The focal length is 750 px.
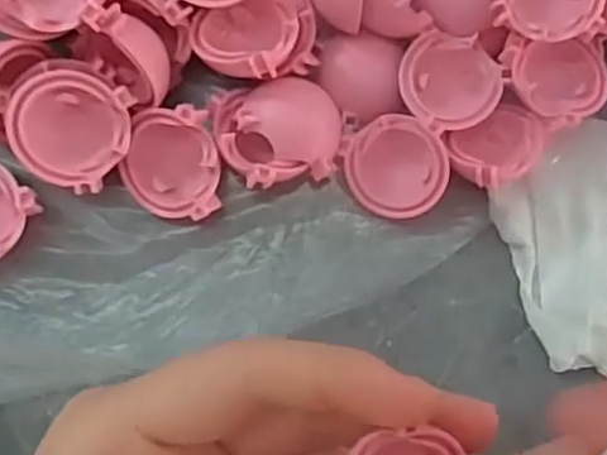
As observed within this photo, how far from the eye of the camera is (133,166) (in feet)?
0.716

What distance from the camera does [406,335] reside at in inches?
8.86

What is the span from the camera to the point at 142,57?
201 millimetres

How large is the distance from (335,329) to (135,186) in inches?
2.75

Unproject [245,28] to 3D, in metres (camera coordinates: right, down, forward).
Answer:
(-0.015, -0.057, 0.217)

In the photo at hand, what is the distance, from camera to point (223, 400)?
16.3cm

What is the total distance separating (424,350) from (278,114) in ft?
0.271

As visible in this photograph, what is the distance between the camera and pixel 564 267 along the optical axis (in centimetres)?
22.2

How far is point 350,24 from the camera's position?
0.681 ft

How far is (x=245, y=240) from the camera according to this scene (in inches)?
8.86

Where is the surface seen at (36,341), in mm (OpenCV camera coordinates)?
(-71, 31, 219)

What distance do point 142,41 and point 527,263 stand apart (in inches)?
4.96

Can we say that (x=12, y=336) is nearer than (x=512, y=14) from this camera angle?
No

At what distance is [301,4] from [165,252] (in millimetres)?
81

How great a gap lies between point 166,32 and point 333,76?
4.8cm

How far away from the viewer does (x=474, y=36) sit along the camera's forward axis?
0.700 feet

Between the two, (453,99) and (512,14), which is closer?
(512,14)

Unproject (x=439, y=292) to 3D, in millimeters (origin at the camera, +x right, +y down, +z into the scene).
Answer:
(42, 19, 226)

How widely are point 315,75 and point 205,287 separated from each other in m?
0.070

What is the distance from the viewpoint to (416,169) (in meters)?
0.217
